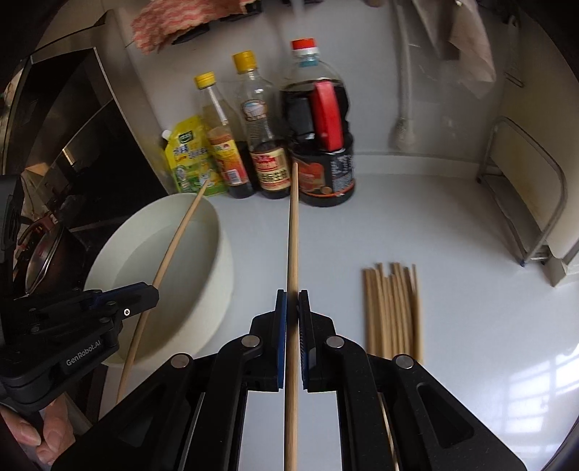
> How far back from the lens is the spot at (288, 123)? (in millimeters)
Close to 272 millimeters.
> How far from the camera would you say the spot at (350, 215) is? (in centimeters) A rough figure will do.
Its depth is about 34 centimeters.
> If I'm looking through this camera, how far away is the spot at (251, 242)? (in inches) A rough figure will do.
14 inches or so.
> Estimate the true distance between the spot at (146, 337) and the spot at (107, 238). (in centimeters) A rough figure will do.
About 42 centimeters.
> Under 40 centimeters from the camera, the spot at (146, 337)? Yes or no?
Yes.
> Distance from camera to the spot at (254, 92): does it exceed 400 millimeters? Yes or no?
No.
